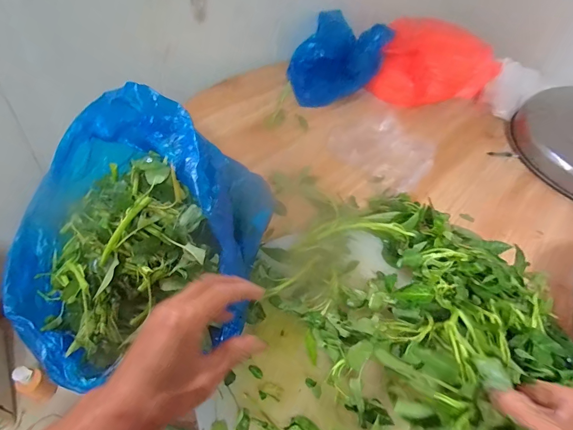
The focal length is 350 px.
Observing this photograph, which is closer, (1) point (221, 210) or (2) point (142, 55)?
(1) point (221, 210)

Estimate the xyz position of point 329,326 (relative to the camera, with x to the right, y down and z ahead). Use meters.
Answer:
(0.054, 0.146, 0.465)

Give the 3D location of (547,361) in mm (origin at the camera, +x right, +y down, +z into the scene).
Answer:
(283, 161, 415)

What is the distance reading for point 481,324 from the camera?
41.9 centimetres

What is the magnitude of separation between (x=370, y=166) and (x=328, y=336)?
0.41 m

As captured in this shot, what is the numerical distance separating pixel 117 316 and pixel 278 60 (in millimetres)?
850

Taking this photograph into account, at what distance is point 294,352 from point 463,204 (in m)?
0.47

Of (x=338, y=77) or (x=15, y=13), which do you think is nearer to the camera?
(x=15, y=13)

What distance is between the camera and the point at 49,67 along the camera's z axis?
767 millimetres

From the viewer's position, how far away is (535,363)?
41.5 cm

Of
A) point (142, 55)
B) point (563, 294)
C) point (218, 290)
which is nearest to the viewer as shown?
point (218, 290)

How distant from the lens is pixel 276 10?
900 millimetres

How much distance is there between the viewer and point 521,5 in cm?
103.6

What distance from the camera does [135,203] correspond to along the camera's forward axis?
14.83 inches

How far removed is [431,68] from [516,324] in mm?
640

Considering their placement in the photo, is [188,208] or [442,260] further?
[442,260]

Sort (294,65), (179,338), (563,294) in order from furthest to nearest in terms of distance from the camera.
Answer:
(294,65), (563,294), (179,338)

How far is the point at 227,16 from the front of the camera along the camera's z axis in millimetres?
831

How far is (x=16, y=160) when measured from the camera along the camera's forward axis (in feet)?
3.53

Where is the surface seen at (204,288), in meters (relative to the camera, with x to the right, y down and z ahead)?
(-0.070, 0.062, 0.291)

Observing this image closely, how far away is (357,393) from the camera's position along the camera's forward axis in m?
0.41

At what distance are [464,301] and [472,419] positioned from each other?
0.469 feet

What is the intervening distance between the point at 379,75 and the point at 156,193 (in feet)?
2.31
